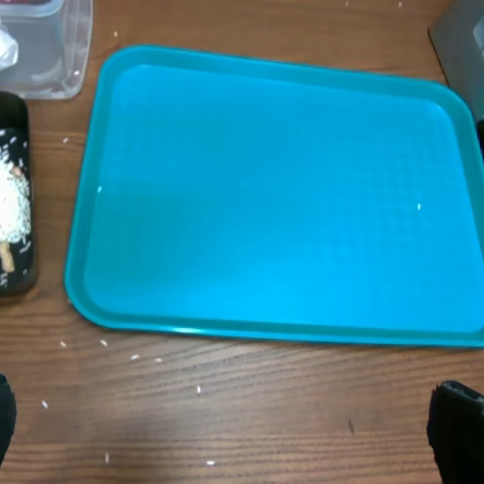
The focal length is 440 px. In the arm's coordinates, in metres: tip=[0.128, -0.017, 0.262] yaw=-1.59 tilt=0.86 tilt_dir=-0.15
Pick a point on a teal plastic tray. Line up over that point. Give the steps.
Teal plastic tray: pixel (285, 221)
Where the gripper would land: (169, 418)
Offset right in the image ≈ 0.102 m
Offset up in the image ≈ 0.177 m
Image right, in the arm's axes = (cos(yaw), sin(yaw)) = (cos(-1.59), sin(-1.59)) = (-0.019, -1.000)
Image up, in the arm's axes = (-sin(yaw), cos(yaw)) = (1.000, -0.019)
Move = offset right × image right + offset up × image up = 0.102 × (-0.019, -1.000) + 0.177 × (1.000, -0.019) = (0.175, -0.105) m
New position = tip + move = (0.128, -0.017) + (0.175, -0.105) = (0.303, -0.122) m
Distance to move = √(0.175² + (-0.105)²) = 0.204 m
Already lined up (within 0.02 m)? 0.204 ≥ 0.02, so no
